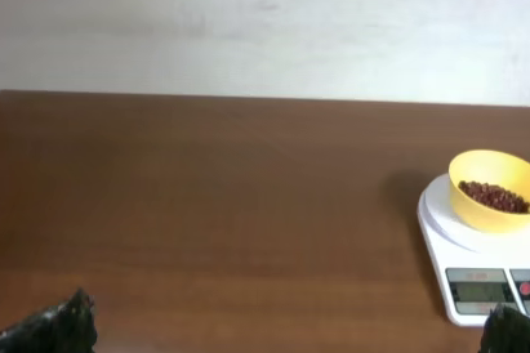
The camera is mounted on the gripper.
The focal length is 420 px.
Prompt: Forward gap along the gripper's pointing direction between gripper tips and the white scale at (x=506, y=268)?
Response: The white scale at (x=506, y=268): 306 millimeters.

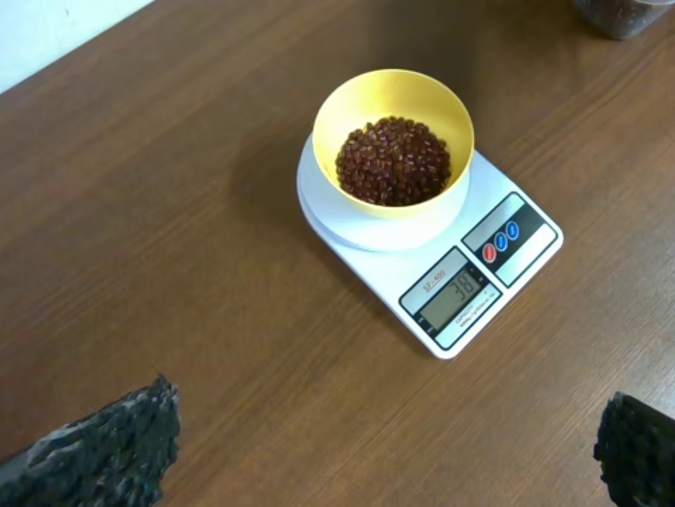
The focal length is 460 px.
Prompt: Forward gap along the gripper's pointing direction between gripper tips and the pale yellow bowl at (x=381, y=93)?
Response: The pale yellow bowl at (x=381, y=93): 322 millimeters.

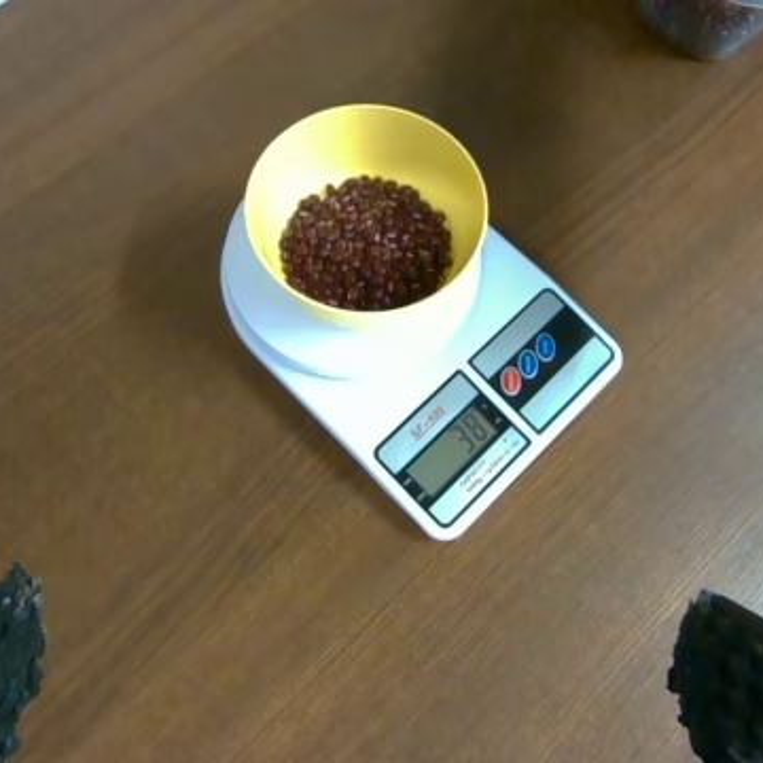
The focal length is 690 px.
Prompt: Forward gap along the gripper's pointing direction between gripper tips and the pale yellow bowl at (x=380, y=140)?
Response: The pale yellow bowl at (x=380, y=140): 323 millimeters.

